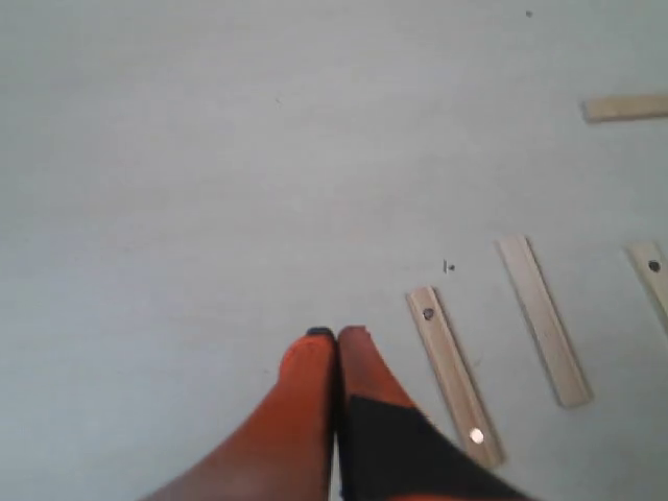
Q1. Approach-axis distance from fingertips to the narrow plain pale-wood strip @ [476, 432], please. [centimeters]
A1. Roughly 14.1 cm

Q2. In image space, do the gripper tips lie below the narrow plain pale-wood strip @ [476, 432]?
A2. No

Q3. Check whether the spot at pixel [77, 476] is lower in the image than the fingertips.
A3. Yes

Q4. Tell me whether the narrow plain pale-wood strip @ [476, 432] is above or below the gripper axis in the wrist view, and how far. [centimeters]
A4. 14.7 cm down

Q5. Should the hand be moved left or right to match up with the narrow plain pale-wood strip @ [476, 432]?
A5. Right

